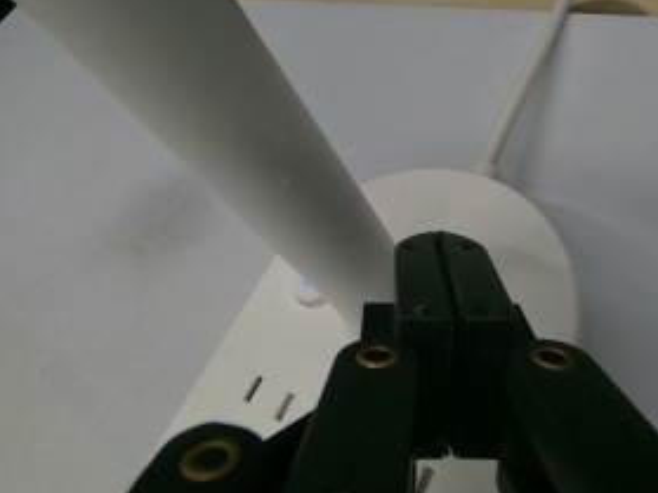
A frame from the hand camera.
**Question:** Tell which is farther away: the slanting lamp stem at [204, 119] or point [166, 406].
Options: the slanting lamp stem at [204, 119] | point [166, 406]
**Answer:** point [166, 406]

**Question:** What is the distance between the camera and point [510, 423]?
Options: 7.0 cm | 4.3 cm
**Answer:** 7.0 cm

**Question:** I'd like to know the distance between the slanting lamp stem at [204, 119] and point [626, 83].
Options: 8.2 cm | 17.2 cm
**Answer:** 17.2 cm

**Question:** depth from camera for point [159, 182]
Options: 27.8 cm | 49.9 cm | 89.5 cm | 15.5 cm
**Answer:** 27.8 cm

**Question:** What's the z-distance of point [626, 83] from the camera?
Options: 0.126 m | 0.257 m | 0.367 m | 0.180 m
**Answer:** 0.180 m

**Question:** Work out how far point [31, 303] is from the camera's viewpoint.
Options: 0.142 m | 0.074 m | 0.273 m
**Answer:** 0.273 m

